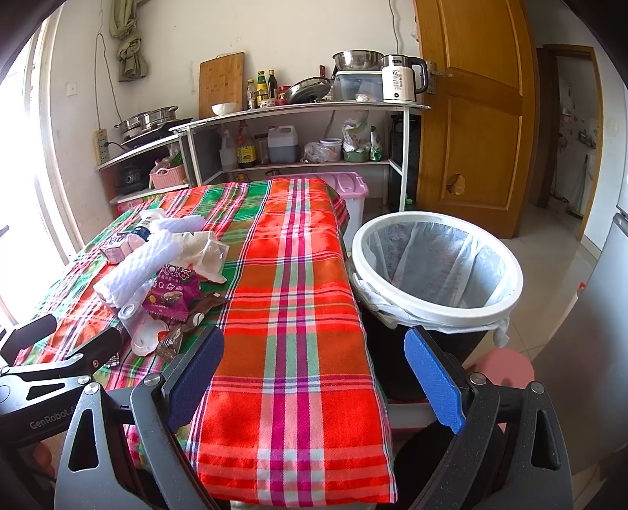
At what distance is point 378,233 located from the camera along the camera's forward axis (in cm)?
36.3

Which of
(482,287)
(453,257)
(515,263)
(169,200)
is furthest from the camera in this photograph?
(169,200)

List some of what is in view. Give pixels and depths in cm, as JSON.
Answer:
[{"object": "pink-lidded box", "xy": [349, 188], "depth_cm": 104.7}, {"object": "lined bin", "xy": [436, 263], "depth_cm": 38.7}]

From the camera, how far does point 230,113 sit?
85.8 centimetres

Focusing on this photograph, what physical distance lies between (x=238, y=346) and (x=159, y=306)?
0.300ft

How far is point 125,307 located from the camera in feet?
0.58

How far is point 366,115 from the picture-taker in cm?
105.3

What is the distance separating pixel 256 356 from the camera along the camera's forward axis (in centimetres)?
18.3

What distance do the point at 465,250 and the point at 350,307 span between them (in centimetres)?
25.9

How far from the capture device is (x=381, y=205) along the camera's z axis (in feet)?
4.88

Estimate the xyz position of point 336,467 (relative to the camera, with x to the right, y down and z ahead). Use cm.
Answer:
(1.5, 12.5, 10.9)

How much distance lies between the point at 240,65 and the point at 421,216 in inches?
55.07

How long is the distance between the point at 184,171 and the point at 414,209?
3.896 feet

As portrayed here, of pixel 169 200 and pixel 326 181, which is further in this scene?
pixel 326 181

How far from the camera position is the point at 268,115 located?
38.41 inches

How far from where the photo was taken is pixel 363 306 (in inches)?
10.15

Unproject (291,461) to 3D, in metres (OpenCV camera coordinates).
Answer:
(-0.013, 0.123, 0.113)

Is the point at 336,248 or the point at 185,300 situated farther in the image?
the point at 336,248
